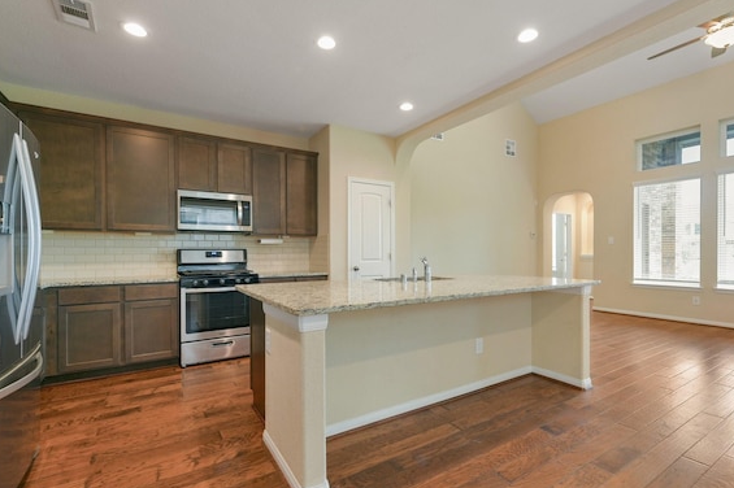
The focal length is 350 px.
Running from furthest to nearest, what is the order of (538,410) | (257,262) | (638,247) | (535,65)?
(638,247), (257,262), (535,65), (538,410)

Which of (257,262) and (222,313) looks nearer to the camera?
(222,313)

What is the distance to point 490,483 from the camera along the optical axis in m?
1.73

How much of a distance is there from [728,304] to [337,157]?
5945 mm

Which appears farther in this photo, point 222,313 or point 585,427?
point 222,313

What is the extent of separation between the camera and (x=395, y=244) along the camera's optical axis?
16.5 feet

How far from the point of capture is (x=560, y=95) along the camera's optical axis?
6629 mm

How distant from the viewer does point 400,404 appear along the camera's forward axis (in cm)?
251

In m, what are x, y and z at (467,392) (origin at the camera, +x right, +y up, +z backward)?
(0.82, -1.21, -2.83)

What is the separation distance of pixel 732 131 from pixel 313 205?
6.10 metres

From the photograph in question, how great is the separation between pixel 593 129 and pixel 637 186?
138 centimetres

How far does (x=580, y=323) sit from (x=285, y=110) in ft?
12.1

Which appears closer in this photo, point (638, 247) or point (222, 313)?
point (222, 313)

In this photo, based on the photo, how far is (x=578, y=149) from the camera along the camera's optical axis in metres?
6.88

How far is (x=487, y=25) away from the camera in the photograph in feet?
8.27

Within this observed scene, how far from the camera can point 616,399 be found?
8.83 ft

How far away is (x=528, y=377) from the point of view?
319 centimetres

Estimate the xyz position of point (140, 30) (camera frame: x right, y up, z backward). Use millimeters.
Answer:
(-1596, 1510, -2576)

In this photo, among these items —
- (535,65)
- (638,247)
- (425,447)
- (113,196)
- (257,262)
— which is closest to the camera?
(425,447)

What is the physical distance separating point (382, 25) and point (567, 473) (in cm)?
299

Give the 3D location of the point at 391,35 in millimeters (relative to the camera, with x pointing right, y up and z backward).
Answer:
(187, 1549, -2661)

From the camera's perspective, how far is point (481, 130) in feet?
21.9

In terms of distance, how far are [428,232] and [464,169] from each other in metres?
1.47
